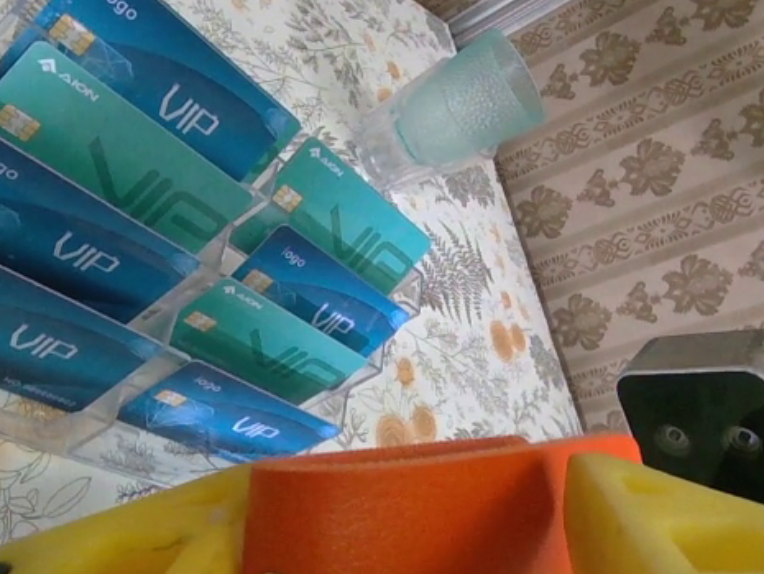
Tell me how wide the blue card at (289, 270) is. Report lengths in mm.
I'd estimate 30 mm.
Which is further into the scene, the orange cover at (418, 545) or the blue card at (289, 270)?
The blue card is the farther one.
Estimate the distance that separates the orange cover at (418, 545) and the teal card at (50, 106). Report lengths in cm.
About 18.3 cm apart.
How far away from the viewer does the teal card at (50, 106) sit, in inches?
Its depth is about 7.7 in.
